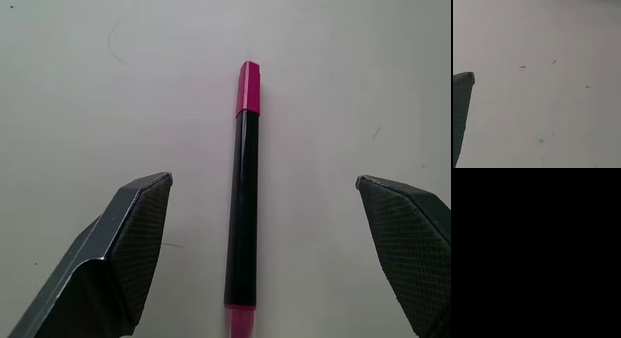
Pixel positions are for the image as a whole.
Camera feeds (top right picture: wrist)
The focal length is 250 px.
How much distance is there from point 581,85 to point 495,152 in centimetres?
9.4

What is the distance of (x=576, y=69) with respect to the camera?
9.41 inches

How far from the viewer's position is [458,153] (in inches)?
3.42

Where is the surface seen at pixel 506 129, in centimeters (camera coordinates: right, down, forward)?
(-2.4, 3.6, 20.0)

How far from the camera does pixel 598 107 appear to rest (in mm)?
208

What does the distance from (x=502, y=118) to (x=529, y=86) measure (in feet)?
0.132

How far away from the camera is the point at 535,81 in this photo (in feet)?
0.761

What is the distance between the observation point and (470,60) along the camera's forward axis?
26.0cm

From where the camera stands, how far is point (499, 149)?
0.620 feet

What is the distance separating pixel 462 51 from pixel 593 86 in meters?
0.146

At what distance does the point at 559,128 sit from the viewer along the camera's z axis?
0.650 feet

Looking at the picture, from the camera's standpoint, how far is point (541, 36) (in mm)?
278

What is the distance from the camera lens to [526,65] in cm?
24.8

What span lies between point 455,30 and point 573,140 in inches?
7.84

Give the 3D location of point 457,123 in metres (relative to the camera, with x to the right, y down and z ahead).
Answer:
(-0.026, 0.013, 0.084)

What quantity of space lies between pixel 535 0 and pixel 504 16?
0.054 meters

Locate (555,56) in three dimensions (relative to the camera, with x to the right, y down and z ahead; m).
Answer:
(0.019, -0.029, 0.253)
